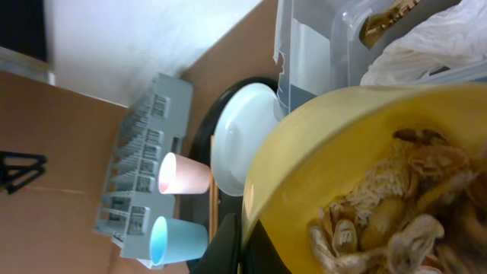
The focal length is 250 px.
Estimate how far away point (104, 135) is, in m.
1.07
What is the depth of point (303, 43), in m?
0.26
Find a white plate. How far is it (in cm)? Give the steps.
Pixel: (251, 117)
Edge pixels: (216, 183), (267, 86)
Size in pixels = √((267 − 216)² + (183 − 86)²) = 110 px
True size ≈ 18.7 cm
Distance = focal length × true size ÷ size in pixels = 250 × 18.7 ÷ 110 = 42.5 cm
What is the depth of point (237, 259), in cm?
6.6
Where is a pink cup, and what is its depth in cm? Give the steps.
Pixel: (185, 175)
Edge pixels: (184, 157), (184, 193)
Size in pixels = 193 − 157 = 36 px
True size ≈ 6.8 cm
Distance = focal length × true size ÷ size in pixels = 250 × 6.8 ÷ 36 = 47.2 cm
